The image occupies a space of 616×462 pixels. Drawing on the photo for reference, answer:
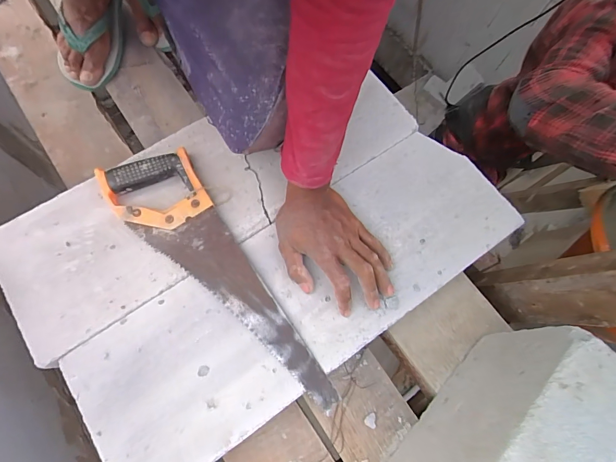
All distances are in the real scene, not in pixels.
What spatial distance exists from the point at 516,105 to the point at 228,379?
53.8 centimetres

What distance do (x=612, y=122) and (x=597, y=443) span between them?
336mm

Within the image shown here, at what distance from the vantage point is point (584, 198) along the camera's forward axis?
2.361ft

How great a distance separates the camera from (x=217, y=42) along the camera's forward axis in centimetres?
37.7

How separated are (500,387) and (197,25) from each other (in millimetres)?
511

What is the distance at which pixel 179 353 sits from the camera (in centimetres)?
41.7

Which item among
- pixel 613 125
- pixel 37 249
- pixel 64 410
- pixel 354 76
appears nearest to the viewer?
pixel 354 76

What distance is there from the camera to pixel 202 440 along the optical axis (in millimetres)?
387

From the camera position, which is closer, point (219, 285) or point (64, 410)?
point (219, 285)

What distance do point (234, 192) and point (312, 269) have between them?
0.15 m

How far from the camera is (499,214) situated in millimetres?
476

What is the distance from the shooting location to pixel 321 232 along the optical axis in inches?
16.88

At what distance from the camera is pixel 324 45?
32.1 cm

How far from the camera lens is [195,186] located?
463mm

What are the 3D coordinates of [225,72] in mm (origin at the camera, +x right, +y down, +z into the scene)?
(-89, -173, 379)

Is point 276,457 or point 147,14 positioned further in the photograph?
point 147,14

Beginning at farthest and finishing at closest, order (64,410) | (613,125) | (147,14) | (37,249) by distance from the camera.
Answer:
(147,14) → (64,410) → (37,249) → (613,125)

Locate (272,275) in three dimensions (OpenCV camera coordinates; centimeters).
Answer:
(-4.6, 5.7, 45.3)

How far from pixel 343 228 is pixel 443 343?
238 mm

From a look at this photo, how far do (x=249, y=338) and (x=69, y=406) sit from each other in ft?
1.22

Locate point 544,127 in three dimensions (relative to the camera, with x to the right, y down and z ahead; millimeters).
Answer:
(327, -143, 480)

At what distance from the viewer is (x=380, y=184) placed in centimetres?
49.2

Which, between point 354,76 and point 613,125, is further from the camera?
point 613,125
